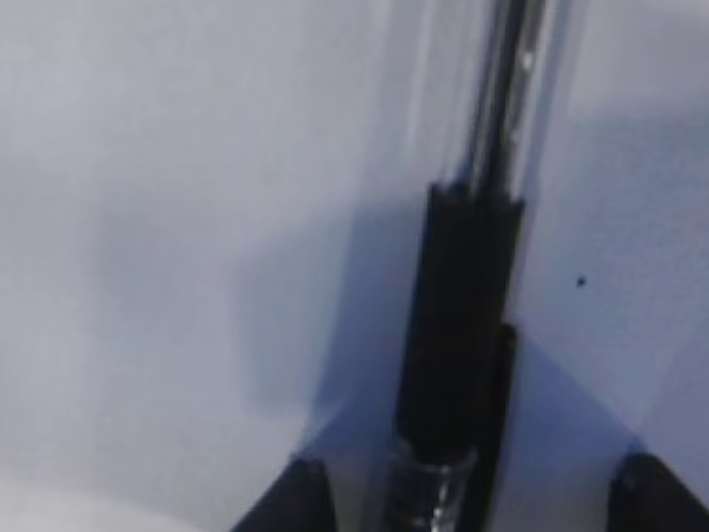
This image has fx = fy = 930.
1. What is the separation between the fingertips and the pen in centimeters? Number only.
4.1
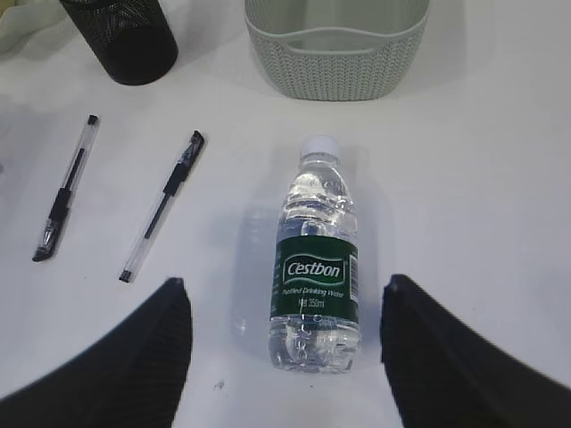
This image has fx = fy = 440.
2. What is the separation between the fingertips and the bottle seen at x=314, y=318 in centimeters? Number only.
16.3
